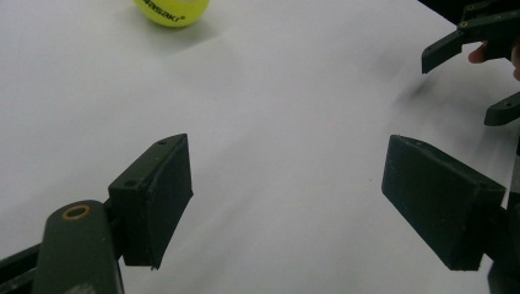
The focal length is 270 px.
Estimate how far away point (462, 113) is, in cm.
29.5
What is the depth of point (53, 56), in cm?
19.3
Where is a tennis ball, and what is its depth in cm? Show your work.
Location: (175, 14)
Edges: (142, 13), (202, 13)
Size in the image = 202 - 142 = 60 px
Real size ~ 4.9 cm
Distance = focal length * real size / size in the image = 270 * 4.9 / 60 = 22.1 cm
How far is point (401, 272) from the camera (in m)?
0.18
